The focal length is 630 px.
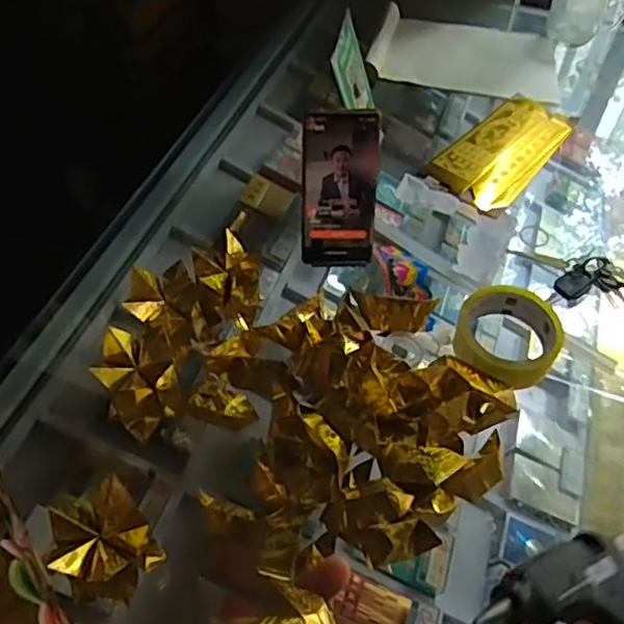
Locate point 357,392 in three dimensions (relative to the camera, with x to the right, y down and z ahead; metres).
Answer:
(0.038, 0.068, 0.531)

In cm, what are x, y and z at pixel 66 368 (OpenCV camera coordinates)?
(-24.2, 5.6, 61.7)

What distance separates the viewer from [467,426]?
0.525 metres

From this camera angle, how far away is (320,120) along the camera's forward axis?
1.959 ft

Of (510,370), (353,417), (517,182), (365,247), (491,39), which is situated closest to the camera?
(353,417)

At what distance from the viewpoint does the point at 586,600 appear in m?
0.308

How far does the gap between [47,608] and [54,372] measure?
0.820 feet

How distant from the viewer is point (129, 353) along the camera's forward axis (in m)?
0.523

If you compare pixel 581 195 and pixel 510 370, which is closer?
pixel 510 370

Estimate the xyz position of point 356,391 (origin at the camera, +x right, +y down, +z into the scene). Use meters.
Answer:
(0.037, 0.067, 0.530)

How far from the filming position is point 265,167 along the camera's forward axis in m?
0.817

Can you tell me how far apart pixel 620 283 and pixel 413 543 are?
360 millimetres

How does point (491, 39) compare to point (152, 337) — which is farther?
point (491, 39)

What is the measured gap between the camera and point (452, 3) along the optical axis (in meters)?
1.043

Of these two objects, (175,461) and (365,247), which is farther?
(365,247)

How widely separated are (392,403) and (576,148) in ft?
2.613

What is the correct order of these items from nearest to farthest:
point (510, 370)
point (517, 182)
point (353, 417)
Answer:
point (353, 417) → point (510, 370) → point (517, 182)

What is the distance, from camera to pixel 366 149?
2.010ft

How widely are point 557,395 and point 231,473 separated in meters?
0.436

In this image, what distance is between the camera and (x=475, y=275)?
65.5 cm

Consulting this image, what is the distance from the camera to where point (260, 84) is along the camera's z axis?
922 millimetres

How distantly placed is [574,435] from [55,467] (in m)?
0.592

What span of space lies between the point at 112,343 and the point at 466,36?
2.504 feet
